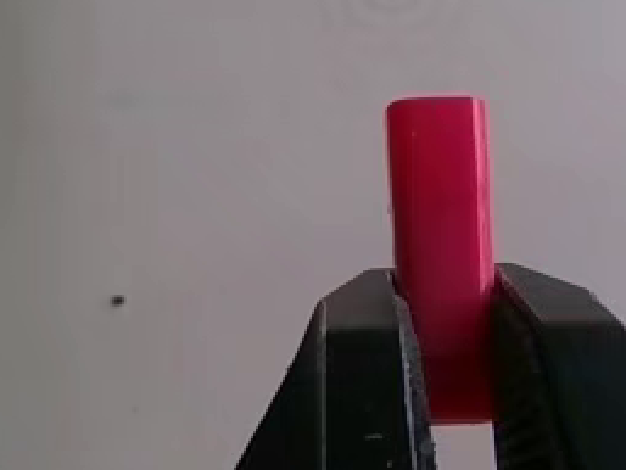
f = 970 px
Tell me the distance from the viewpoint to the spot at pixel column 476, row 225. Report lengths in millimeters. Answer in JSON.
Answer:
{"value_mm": 94}
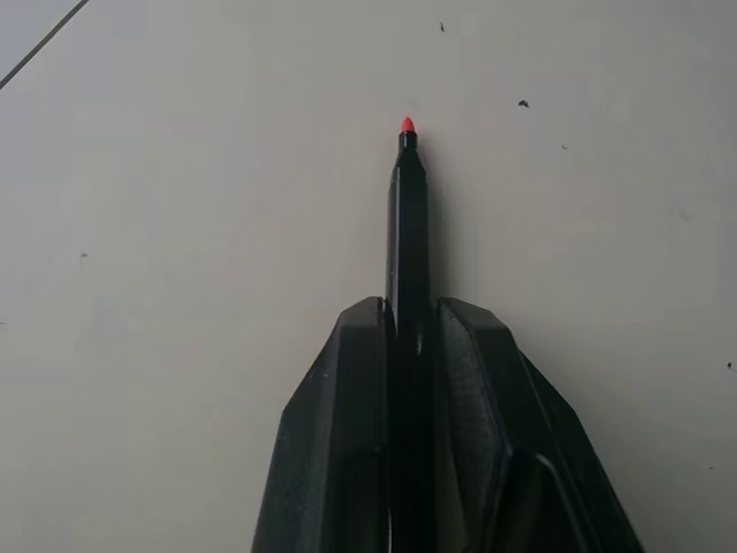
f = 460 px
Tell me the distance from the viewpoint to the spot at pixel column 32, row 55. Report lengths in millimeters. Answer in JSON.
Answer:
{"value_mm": 134}
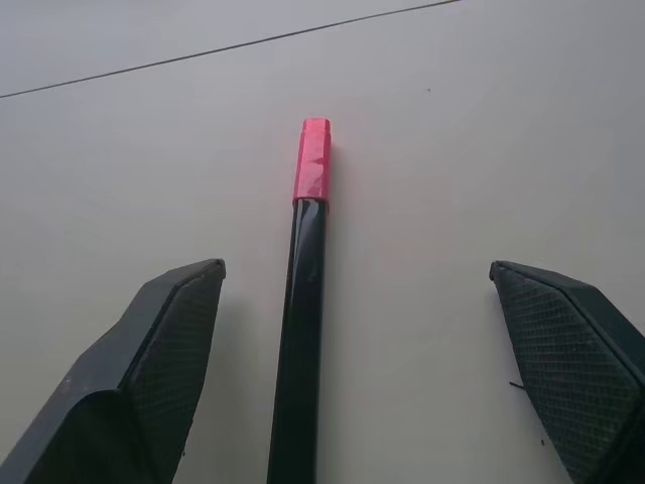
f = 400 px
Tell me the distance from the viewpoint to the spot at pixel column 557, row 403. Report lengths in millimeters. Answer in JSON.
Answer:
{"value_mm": 73}
